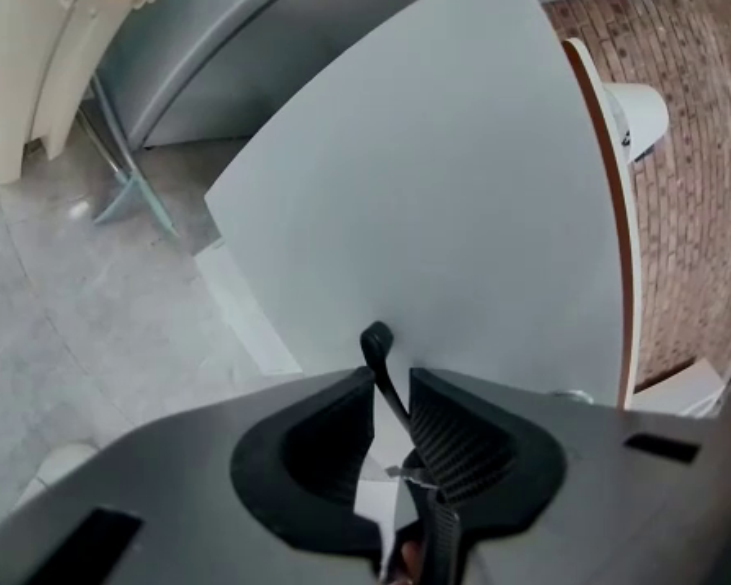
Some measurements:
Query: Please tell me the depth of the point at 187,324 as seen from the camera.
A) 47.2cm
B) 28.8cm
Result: A
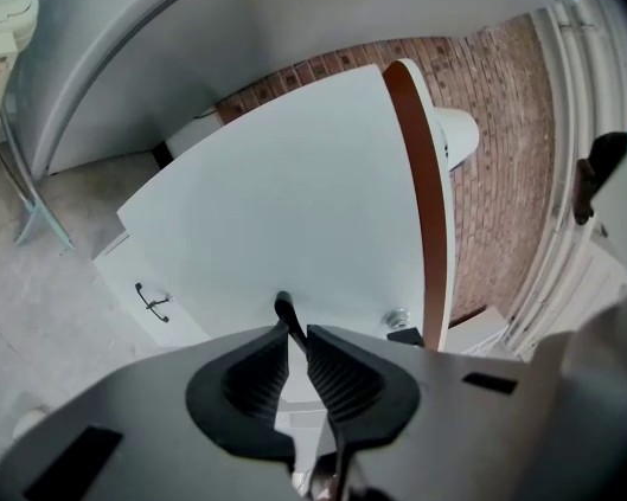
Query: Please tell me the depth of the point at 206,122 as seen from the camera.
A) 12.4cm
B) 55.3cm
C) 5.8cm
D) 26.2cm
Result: B
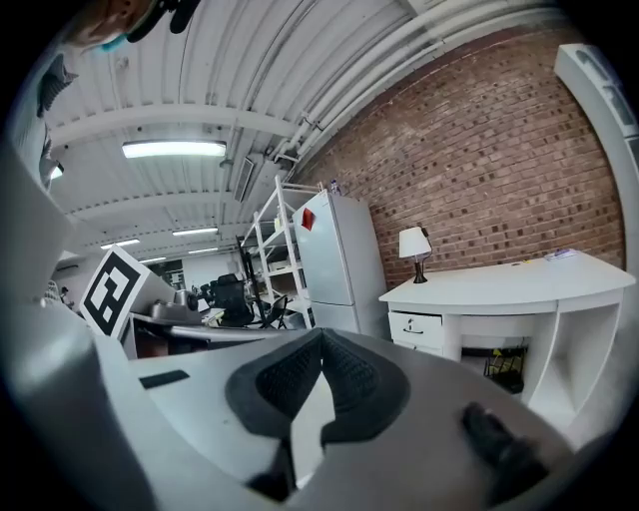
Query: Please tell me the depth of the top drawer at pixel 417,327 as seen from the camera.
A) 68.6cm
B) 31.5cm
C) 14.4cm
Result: A
